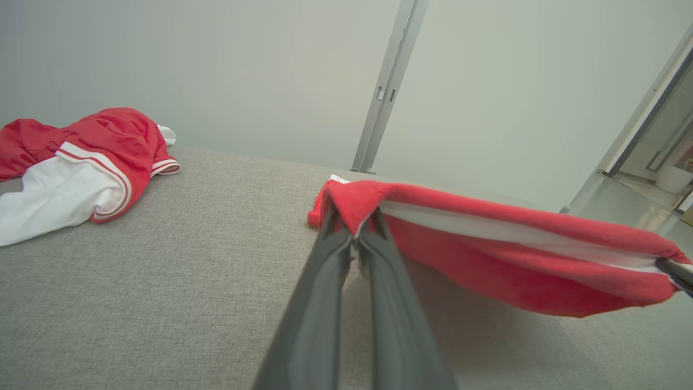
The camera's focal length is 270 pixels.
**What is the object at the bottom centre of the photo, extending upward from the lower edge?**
It is a gripper with two long, dark jaws.

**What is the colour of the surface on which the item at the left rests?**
The surface is grey.

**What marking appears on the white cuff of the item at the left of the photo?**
Thin red stripes

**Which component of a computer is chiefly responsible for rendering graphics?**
The graphics processing unit

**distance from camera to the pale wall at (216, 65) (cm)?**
Roughly 63.0 centimeters from the viewpoint.

